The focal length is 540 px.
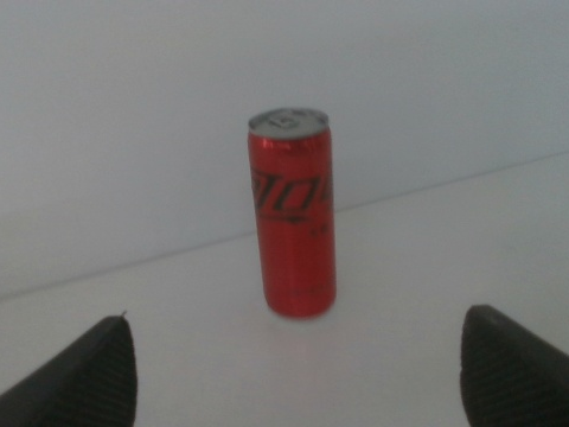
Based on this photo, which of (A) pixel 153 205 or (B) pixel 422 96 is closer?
(A) pixel 153 205

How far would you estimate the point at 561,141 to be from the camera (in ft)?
2.058

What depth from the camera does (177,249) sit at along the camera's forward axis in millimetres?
505

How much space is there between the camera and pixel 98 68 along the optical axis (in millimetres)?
410

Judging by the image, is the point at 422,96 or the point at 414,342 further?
the point at 422,96

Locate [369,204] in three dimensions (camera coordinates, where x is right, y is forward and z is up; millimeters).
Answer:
(89, 562, 9)

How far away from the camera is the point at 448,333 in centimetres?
38.1

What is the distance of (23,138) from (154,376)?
0.208m

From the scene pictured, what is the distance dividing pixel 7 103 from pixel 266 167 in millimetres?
215

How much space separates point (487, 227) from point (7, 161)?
41.9 centimetres

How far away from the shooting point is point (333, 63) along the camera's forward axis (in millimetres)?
479

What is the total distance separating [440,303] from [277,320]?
0.412 ft

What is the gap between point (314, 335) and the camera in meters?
0.388

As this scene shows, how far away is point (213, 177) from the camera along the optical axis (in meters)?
0.486

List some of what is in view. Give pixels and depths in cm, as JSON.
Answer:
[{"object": "can", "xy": [294, 214], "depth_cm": 33.4}]

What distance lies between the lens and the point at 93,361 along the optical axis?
0.094 meters

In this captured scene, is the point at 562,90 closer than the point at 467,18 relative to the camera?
No

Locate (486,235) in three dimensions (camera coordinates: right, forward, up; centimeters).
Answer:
(18.6, 49.6, -2.0)
